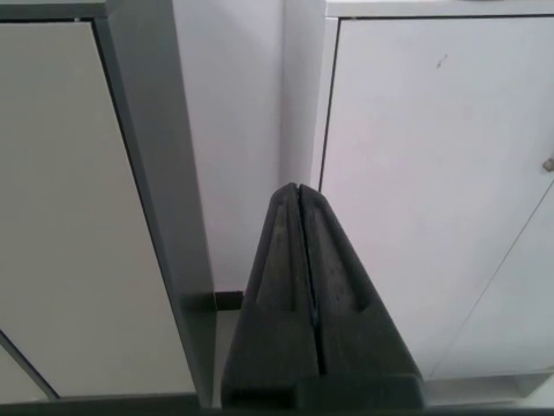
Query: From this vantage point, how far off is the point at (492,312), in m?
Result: It's 0.489m away.
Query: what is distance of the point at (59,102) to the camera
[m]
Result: It's roughly 0.277m from the lens.
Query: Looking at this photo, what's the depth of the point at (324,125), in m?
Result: Looks like 0.293m.
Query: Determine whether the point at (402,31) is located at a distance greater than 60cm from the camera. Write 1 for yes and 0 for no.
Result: 0
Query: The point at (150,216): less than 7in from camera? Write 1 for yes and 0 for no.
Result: 0
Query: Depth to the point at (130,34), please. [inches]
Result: Looks like 11.8in.
